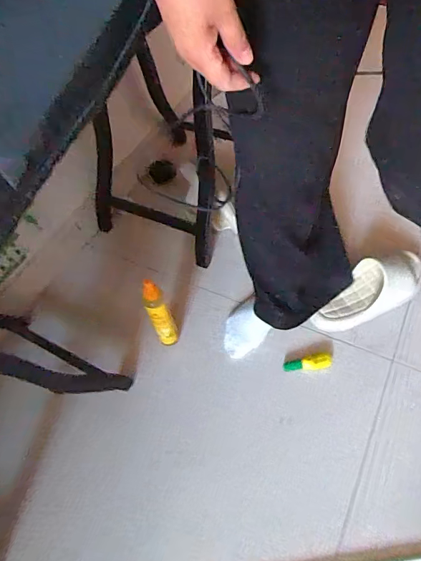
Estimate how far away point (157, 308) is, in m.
0.766
